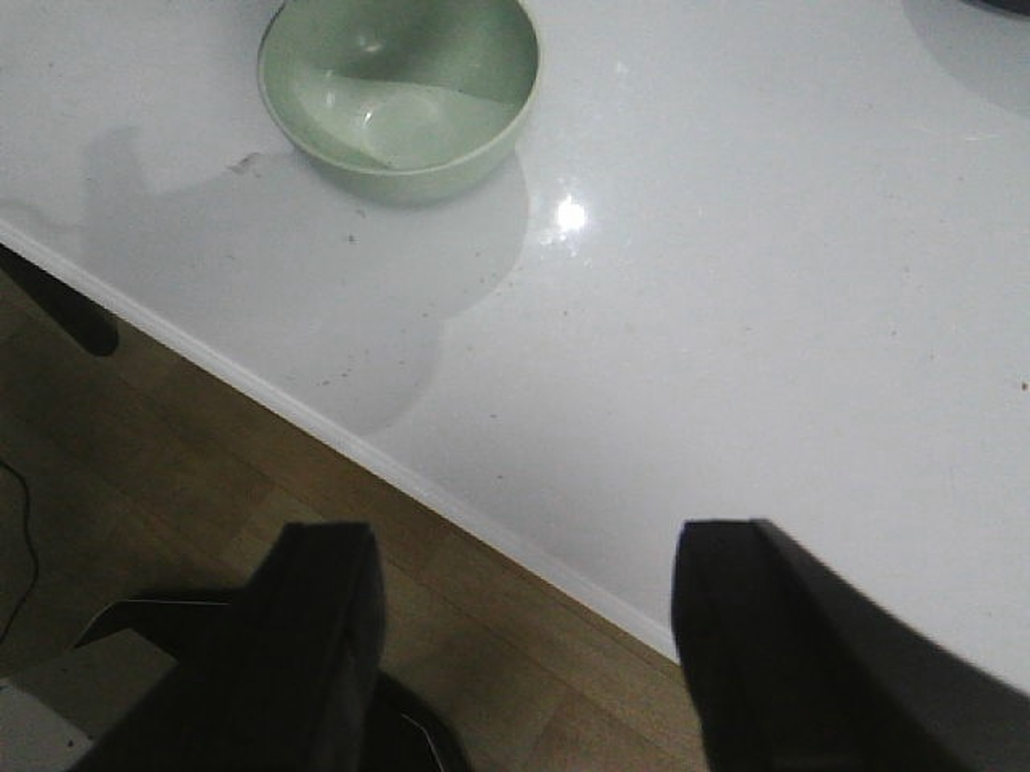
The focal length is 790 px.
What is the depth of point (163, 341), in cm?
38.4
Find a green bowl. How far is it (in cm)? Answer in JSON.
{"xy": [401, 89], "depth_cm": 44.1}
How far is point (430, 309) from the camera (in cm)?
39.0
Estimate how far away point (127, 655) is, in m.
0.84
